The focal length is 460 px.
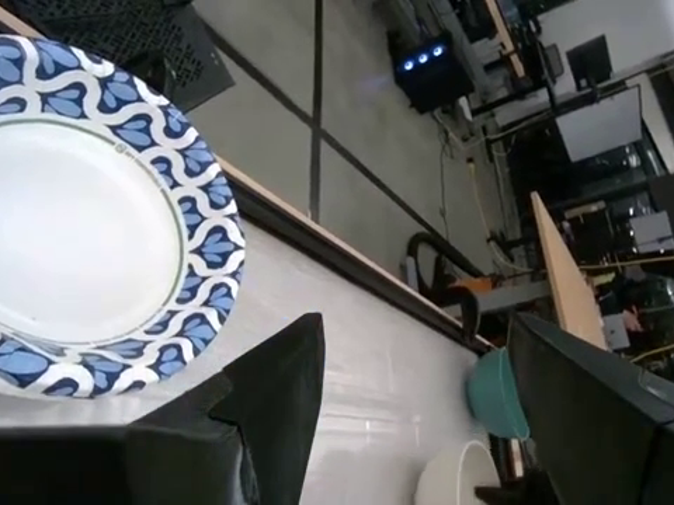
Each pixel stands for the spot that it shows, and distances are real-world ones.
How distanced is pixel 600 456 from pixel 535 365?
0.076 feet

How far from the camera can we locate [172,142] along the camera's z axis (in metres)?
0.30

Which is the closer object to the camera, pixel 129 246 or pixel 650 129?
pixel 129 246

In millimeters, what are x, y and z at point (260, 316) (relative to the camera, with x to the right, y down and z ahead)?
(-65, 55, 397)

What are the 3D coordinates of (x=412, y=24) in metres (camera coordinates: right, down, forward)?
(0.593, -1.787, 3.536)

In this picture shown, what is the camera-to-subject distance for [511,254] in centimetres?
491.9

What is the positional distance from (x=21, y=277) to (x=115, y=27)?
0.59 m

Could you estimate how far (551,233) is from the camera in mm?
2231

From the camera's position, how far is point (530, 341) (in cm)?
9.0

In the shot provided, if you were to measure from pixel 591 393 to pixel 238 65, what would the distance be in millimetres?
2049

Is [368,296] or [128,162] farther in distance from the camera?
[368,296]

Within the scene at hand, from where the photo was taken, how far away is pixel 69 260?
0.26 metres

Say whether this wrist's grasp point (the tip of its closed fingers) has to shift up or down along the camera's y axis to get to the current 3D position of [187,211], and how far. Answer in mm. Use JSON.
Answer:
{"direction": "up", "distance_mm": 49}

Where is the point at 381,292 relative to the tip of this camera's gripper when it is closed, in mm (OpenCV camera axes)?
(39, 32, 485)

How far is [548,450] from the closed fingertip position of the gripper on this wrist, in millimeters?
37

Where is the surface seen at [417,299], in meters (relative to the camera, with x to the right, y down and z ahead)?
(0.118, 0.068, 0.653)

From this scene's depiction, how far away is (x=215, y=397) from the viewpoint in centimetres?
6.7

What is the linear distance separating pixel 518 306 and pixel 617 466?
2.49 meters

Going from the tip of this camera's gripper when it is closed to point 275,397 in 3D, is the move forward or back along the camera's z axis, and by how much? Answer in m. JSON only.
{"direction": "back", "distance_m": 0.036}

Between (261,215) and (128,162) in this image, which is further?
(261,215)

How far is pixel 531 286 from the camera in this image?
228.8 cm

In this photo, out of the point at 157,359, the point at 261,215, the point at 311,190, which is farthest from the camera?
the point at 311,190

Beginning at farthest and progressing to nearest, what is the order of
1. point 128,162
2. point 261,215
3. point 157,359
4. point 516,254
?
point 516,254 → point 261,215 → point 128,162 → point 157,359

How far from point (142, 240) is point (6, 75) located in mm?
109

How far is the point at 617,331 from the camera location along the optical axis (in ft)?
12.97

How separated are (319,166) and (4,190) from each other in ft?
6.60

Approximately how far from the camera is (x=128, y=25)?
0.71 meters
